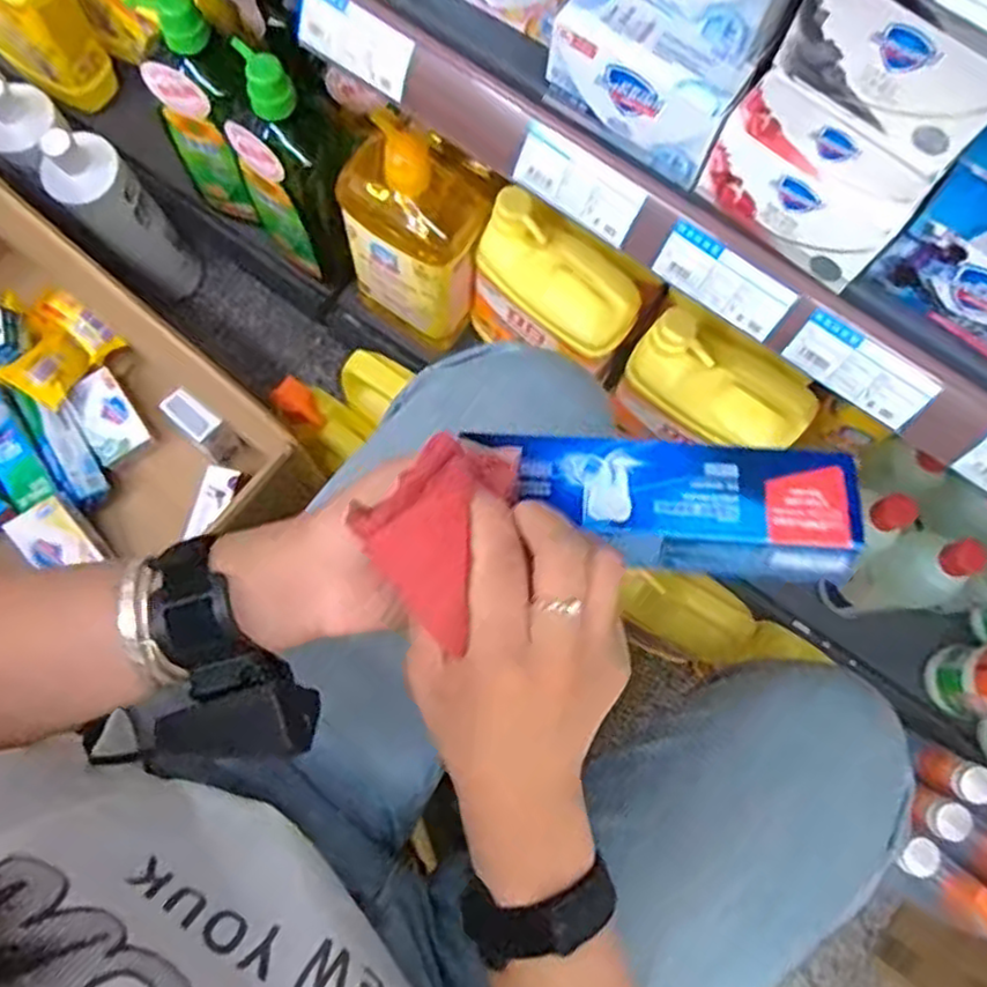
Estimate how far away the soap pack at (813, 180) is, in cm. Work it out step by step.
Opposite edges: (726, 120), (891, 241)
Real size ~ 10.5 cm
Size in pixels = sqrt((891 - 726)**2 + (241 - 120)**2) = 205 px
Focal length ~ 800 px
Depth = focal length * real size / size in pixels = 800 * 10.5 / 205 = 41.0 cm
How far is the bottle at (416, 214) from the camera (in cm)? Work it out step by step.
Opposite edges: (378, 110), (445, 349)
Real size ~ 22.3 cm
Size in pixels = sqrt((445 - 378)**2 + (349 - 110)**2) = 248 px
Depth = focal length * real size / size in pixels = 800 * 22.3 / 248 = 71.9 cm
